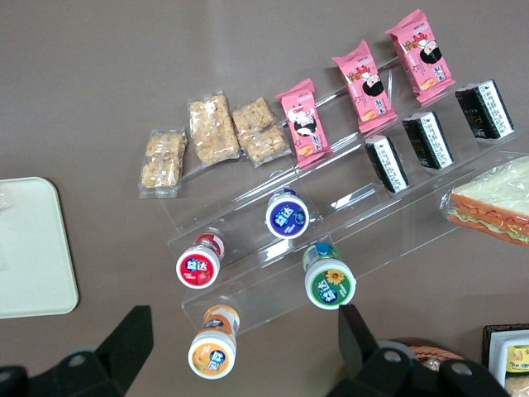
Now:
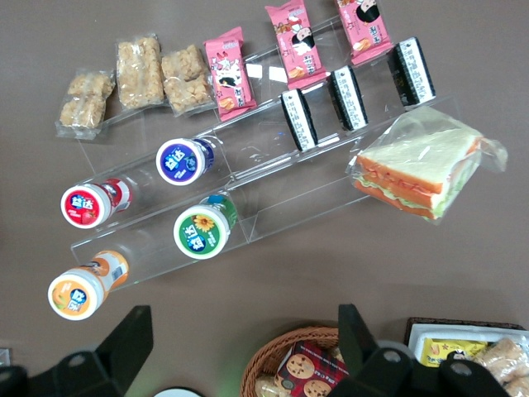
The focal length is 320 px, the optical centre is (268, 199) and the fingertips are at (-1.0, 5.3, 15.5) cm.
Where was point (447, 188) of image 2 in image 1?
out of view
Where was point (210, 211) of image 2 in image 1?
[339, 265]
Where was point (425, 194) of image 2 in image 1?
out of view
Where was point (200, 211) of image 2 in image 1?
[330, 266]
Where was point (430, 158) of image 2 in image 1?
out of view
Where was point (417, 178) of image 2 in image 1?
out of view
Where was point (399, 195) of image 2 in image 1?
[507, 230]
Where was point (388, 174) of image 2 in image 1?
[494, 211]
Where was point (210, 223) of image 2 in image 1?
[340, 277]
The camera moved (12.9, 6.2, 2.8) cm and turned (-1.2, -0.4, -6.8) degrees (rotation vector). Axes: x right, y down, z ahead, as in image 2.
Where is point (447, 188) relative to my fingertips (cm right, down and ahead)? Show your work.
Match in image 1: out of view, so can't triangulate
Depth ≈ 27.8 cm
Right of the camera ≈ 15.8 cm
Down from the camera ≈ -1.0 cm
Offset = (right, down, depth) - fingertips = (15.8, -1.0, 27.8) - (-1.0, 5.3, 15.5) = (16.8, -6.3, 12.3) cm
Between the fingers? no
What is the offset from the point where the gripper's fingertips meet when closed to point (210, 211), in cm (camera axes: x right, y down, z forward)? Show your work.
Match in image 1: (339, 265)
Lens distortion: small
With the camera's turn undone = (339, 265) rotated by (1.2, 0.4, 6.8) degrees = (333, 266)
Disparity in x = 333 - 210 = 123 px
Pixels from centre = 333 - 268 = 65 px
Depth = (focal length * move right - pixels from centre * move ahead) / disparity = (320 * 12.9 - 65 * 2.8) / 123 = (4128 - 182) / 123 = 3946 / 123 = 32.1 cm
Right of the camera = (x - centre x) * depth / focal length = (210 - 268) * 32.1 / 320 = -5.8 cm
Down from the camera = (y - centre y) * depth / focal length = (211 - 199) * 32.1 / 320 = 1.2 cm
Offset = (right, down, depth) - fingertips = (-5.8, 1.2, 32.1) - (-1.0, 5.3, 15.5) = (-4.8, -4.1, 16.6) cm
Between the fingers? no
